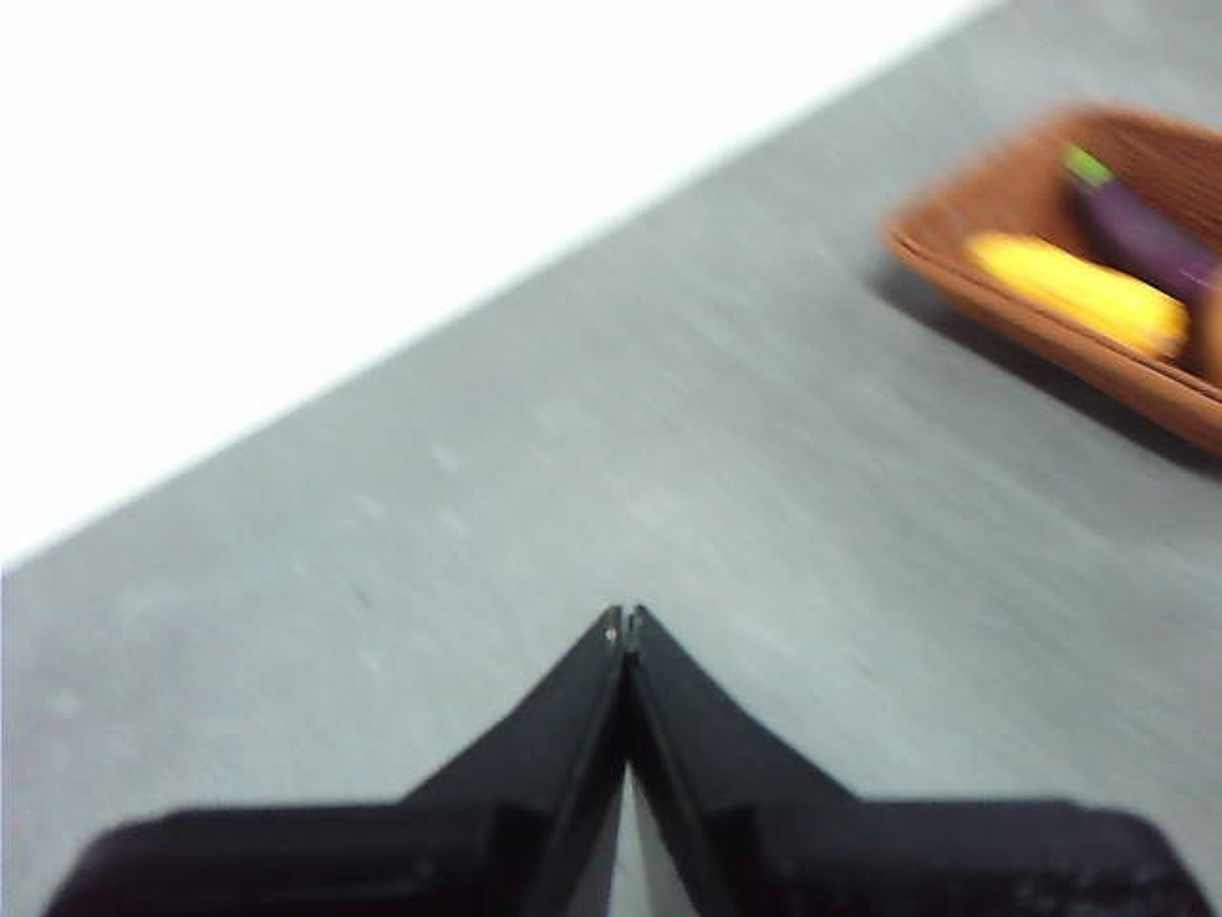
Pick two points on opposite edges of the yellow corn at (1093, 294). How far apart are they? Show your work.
Physical span ≈ 13.9 cm
Endpoints: (969, 238), (1185, 336)
Span in the image = √((1185 − 969)² + (336 − 238)²) = 237 px
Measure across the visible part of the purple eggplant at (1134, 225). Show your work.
Physical span ≈ 3.9 cm
Endpoints: (1109, 258), (1149, 207)
Span in the image = √((1149 − 1109)² + (258 − 207)²) = 65 px
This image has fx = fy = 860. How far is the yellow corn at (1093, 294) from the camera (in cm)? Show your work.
Depth = focal length × physical span ÷ span in the image = 860 × 13.9 ÷ 237 = 50.4 cm
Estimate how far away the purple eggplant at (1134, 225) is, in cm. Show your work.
Depth = focal length × physical span ÷ span in the image = 860 × 3.9 ÷ 65 = 51.6 cm
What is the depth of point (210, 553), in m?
0.641
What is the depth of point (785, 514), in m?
0.498
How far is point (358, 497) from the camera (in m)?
0.631
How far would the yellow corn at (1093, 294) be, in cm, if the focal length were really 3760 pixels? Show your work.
Depth = focal length × physical span ÷ span in the image = 3760 × 13.9 ÷ 237 = 220.5 cm
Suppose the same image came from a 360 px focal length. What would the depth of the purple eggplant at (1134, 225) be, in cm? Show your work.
Depth = focal length × physical span ÷ span in the image = 360 × 3.9 ÷ 65 = 21.6 cm
